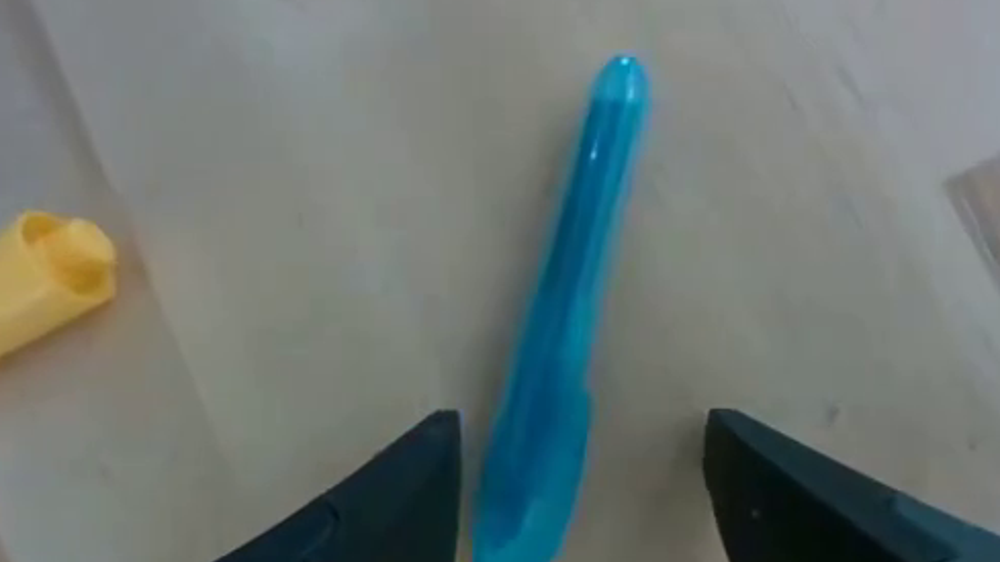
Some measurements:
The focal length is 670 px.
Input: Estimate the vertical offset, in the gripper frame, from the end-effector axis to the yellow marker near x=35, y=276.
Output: Up by 26 millimetres
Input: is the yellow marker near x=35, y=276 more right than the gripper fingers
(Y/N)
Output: N
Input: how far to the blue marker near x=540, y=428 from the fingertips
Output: Approximately 11 millimetres
